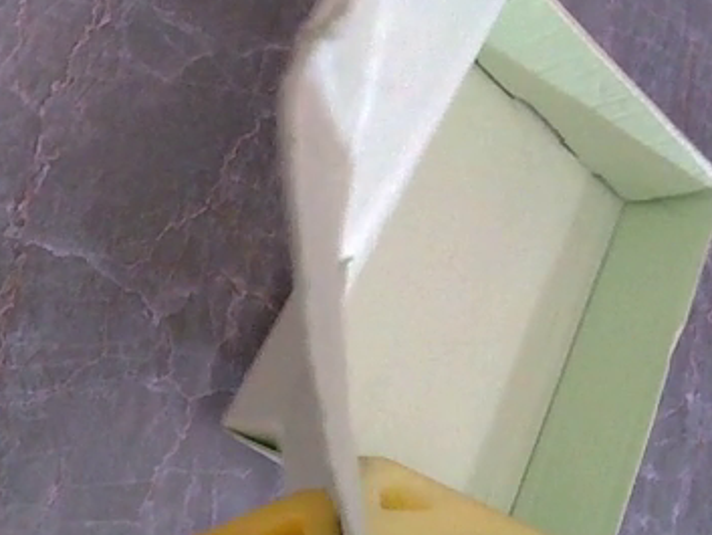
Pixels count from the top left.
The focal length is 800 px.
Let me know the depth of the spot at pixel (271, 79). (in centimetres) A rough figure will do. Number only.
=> 23
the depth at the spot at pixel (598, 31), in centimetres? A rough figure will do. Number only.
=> 30
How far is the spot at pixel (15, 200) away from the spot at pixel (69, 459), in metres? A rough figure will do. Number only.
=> 0.07
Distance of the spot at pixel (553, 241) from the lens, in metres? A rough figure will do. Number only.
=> 0.27
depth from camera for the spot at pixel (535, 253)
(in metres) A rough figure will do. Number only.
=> 0.26
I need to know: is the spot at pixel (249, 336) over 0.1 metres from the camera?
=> yes
